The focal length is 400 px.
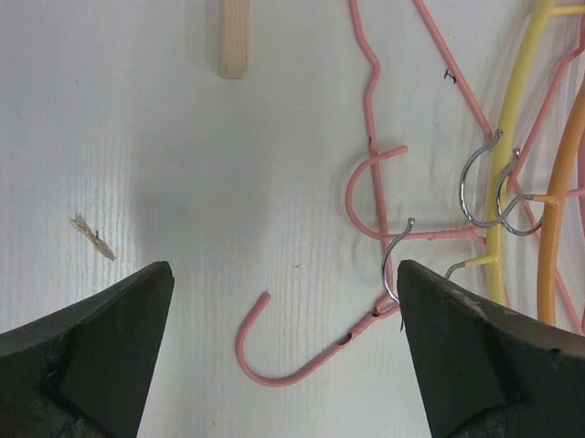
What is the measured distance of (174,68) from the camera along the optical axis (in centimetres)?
21.5

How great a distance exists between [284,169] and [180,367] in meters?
0.134

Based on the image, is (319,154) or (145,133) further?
(319,154)

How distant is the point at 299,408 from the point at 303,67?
21.5 centimetres

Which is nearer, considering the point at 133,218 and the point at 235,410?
the point at 133,218

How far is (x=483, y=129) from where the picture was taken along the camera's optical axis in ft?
0.877

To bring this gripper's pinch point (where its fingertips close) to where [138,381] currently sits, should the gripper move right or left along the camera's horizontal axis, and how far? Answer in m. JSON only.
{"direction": "left", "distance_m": 0.042}

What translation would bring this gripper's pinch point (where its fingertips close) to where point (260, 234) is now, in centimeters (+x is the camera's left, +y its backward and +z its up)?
(1.6, -8.8, 0.9)

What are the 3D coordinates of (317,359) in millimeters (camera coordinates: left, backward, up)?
(-16, -256, -91)

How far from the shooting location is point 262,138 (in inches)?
9.11

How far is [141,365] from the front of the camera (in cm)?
11.7

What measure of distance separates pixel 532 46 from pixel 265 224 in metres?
0.208

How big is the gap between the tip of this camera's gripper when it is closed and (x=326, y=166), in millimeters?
110

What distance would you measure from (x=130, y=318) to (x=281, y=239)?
5.48 inches

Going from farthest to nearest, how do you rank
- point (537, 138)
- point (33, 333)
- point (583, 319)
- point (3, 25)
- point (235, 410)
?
1. point (583, 319)
2. point (537, 138)
3. point (235, 410)
4. point (3, 25)
5. point (33, 333)

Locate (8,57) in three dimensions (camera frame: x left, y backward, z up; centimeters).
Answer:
(14.3, -19.5, 8.1)

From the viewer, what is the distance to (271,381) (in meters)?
0.248

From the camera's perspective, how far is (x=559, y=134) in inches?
11.23

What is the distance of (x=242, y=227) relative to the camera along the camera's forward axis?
0.234 m

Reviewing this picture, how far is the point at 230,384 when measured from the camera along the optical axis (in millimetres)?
242

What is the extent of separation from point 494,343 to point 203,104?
190 mm

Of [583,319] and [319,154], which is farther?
[583,319]

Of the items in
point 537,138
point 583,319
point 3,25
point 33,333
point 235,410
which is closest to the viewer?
point 33,333

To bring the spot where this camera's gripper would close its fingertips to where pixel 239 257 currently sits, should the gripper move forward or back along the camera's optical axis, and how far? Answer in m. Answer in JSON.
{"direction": "forward", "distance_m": 0.086}

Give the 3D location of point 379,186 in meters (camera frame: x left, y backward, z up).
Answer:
(-0.056, -0.253, 0.021)

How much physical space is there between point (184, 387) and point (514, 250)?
24.4 cm

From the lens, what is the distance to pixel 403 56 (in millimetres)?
248
